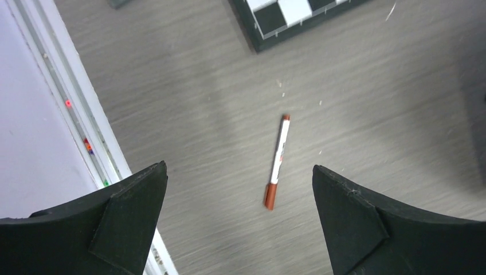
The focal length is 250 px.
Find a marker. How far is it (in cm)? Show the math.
Location: (286, 120)
Edges: (268, 208), (286, 114)
Apparent span = sqrt((286 - 268)**2 + (208 - 114)**2) = 96 px
True span ~ 14.3 cm
Depth = focal length * true span / apparent span = 250 * 14.3 / 96 = 37.2 cm
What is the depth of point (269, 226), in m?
0.383
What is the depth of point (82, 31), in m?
0.327
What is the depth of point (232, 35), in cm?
33.8
